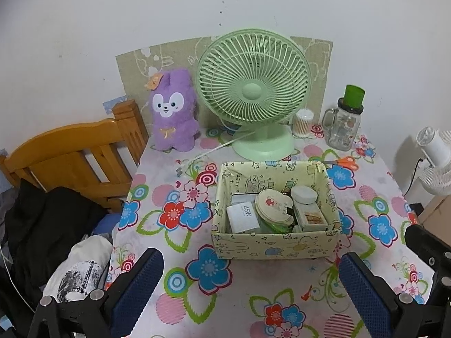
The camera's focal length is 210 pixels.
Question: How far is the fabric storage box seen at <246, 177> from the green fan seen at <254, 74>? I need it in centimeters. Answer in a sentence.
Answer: The real-world distance between the fabric storage box seen at <246, 177> and the green fan seen at <254, 74> is approximately 19 cm.

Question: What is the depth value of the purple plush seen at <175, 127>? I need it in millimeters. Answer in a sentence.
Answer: The estimated depth of the purple plush seen at <175, 127> from the camera is 508 mm.

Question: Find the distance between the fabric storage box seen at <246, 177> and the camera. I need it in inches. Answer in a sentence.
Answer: From where the picture was taken, the fabric storage box seen at <246, 177> is about 16 in away.

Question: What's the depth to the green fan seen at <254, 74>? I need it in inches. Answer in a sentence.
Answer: The estimated depth of the green fan seen at <254, 74> from the camera is 13 in.

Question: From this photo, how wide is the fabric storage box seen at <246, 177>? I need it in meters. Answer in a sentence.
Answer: The width across the fabric storage box seen at <246, 177> works out to 0.20 m.

